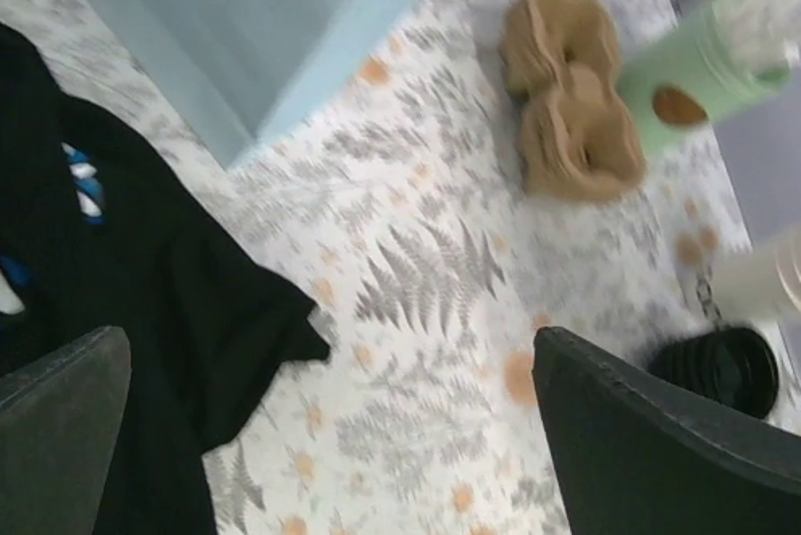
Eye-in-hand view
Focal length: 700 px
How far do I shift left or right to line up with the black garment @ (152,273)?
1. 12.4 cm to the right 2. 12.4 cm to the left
2. 12.4 cm to the left
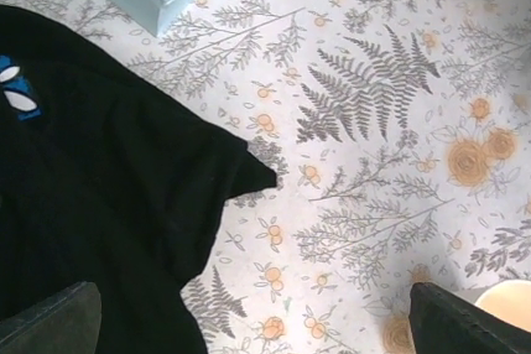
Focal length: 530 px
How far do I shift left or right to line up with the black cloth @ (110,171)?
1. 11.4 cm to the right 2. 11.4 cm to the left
2. 11.4 cm to the left
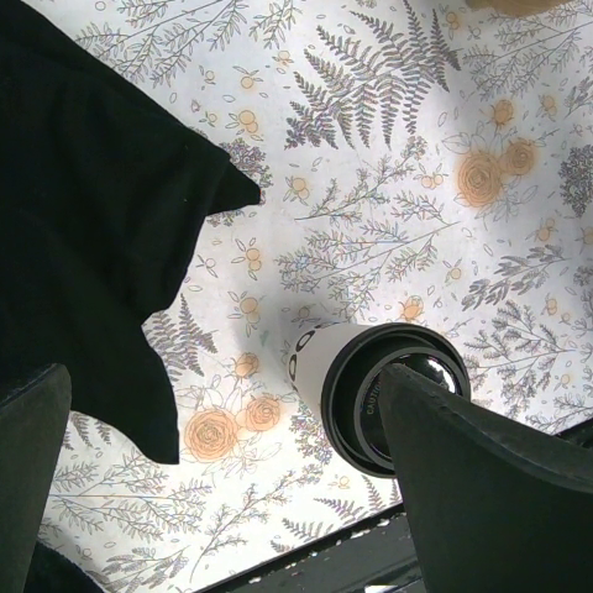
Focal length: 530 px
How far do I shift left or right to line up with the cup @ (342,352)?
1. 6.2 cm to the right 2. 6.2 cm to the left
1. 6.2 cm to the right
